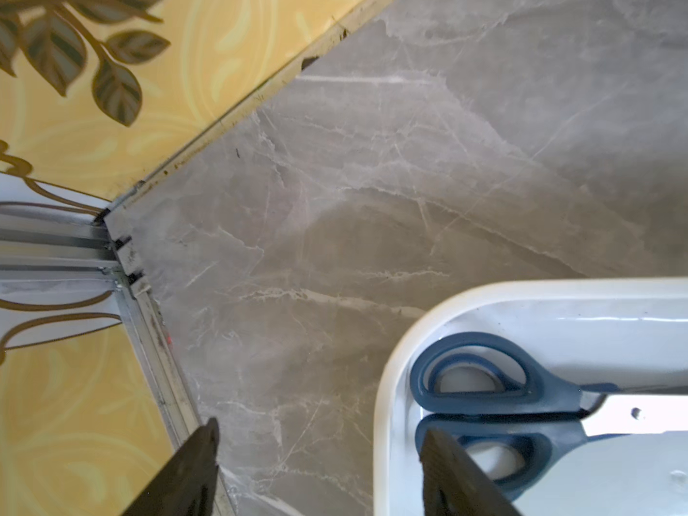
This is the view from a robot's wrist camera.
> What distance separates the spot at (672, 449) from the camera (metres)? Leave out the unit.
0.158
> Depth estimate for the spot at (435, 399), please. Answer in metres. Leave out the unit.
0.156
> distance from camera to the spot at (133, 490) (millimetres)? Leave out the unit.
209
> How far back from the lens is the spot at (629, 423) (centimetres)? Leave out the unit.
14.9
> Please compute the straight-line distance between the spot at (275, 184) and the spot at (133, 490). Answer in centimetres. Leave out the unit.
21.9
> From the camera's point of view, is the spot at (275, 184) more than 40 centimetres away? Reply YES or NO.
NO.
